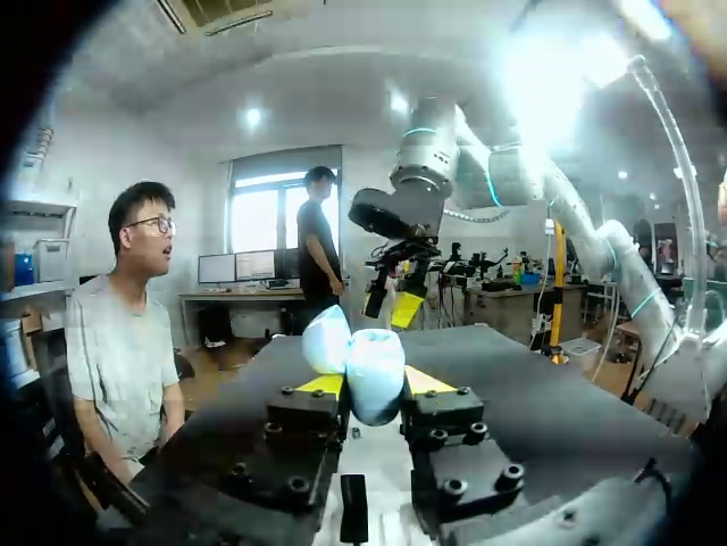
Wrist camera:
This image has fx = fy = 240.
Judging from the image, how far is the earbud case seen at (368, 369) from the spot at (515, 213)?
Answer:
Close to 3.33 meters.
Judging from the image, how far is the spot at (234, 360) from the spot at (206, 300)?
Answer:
Close to 0.86 meters.
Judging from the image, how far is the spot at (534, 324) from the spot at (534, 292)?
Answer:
Close to 0.23 meters.
